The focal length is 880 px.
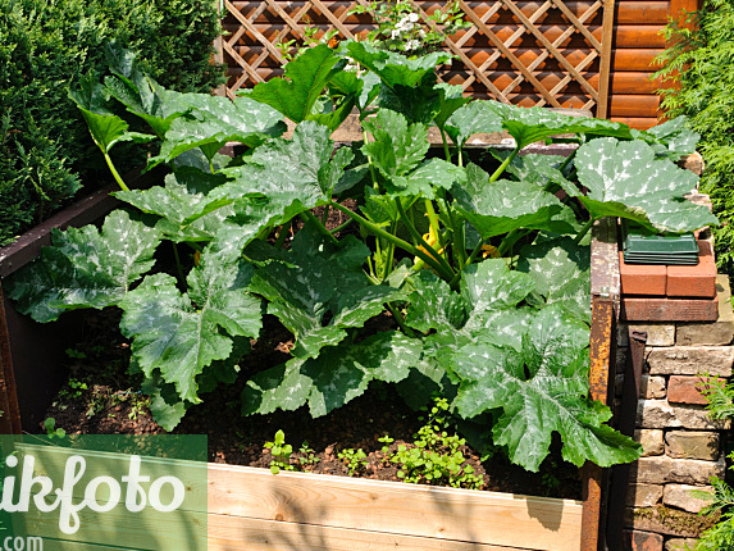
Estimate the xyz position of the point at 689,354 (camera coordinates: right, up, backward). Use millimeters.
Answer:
(887, -218, -2423)

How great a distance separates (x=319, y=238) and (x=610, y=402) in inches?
39.7

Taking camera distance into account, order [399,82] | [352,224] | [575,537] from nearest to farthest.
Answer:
[575,537]
[399,82]
[352,224]

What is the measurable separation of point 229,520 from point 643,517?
1207 millimetres

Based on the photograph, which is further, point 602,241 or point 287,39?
point 287,39

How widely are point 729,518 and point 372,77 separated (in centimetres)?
189

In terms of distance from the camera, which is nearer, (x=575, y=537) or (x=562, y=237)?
(x=575, y=537)

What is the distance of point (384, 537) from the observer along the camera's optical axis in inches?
94.4

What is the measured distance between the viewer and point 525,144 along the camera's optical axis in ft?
9.36

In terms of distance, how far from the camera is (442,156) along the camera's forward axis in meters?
3.34

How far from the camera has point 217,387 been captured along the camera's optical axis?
113 inches

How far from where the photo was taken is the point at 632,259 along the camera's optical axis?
2492 millimetres

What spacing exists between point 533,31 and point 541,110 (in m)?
2.88

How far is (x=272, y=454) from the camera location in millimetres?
2633

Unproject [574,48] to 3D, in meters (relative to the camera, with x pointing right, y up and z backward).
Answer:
(1.33, 1.46, -5.75)

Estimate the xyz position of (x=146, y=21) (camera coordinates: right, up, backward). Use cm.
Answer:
(-84, 96, -337)

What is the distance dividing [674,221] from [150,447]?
1702 millimetres

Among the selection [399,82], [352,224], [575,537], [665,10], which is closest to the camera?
[575,537]

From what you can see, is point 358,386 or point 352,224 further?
point 352,224

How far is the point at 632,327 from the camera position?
8.07ft

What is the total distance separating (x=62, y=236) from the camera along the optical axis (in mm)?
2710

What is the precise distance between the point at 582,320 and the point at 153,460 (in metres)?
1.29

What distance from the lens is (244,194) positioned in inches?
98.9
